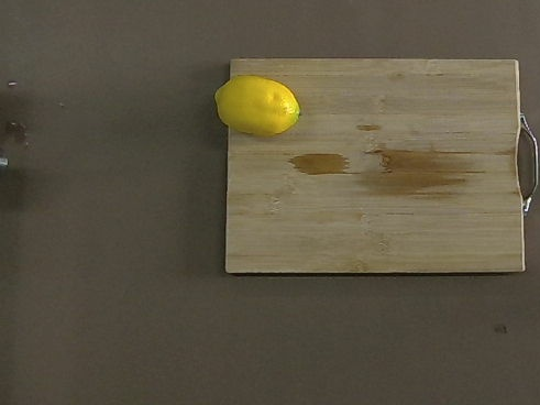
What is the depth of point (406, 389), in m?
0.842
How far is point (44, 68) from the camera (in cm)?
88.4
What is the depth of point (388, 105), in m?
0.863
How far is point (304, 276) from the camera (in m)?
0.851
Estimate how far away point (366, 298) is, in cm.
85.2
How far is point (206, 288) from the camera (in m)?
0.850
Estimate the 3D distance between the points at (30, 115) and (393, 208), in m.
0.431
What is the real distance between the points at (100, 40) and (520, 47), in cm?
49.7
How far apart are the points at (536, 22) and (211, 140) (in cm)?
40.7
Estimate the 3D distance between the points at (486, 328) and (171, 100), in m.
0.448
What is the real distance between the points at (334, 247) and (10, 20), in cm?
46.5
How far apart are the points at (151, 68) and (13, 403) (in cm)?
39.6
